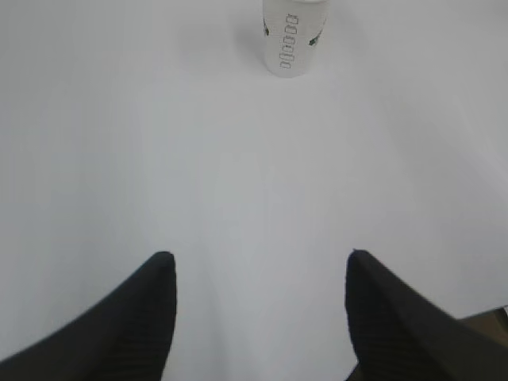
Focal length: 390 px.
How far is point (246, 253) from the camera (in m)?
0.361
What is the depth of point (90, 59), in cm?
48.1
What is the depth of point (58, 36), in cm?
49.9
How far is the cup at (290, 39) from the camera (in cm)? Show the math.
Physical size ≈ 6.0 cm
Endpoints: (264, 39), (319, 39)
Apparent size = 319 - 264 = 55 px
Depth = focal length * physical size / apparent size = 390 * 6.0 / 55 = 42.5 cm
